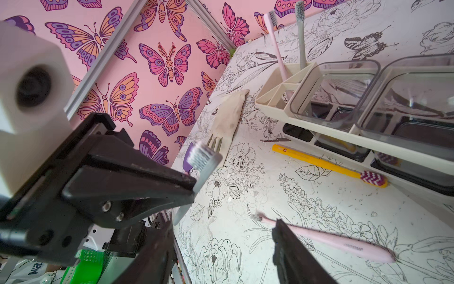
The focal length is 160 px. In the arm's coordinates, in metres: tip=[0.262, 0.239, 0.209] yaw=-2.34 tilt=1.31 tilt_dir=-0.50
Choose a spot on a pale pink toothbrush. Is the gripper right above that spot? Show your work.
Pale pink toothbrush: at (331, 241)
Going straight down, the gripper lands at: (334, 265)
Offset right in the picture ≈ 0.007 m
Offset up in the picture ≈ 0.023 m
Picture right, in the arm's axes = (cos(yaw), sin(yaw)) = (cos(-2.34), sin(-2.34)) = (-0.696, -0.718)
Picture up, in the arm's axes = (-sin(yaw), cos(yaw)) = (0.718, -0.696)
Move = offset right × picture right + offset up × picture up = 0.007 × (-0.696, -0.718) + 0.023 × (0.718, -0.696) = (0.012, -0.021) m
Target = tip + move = (0.262, 0.239) + (0.012, -0.021) = (0.274, 0.218) m
Distance to move = √(0.012² + (-0.021)²) = 0.024 m
Lined up (within 0.02 m)? 0.024 ≥ 0.02, so no
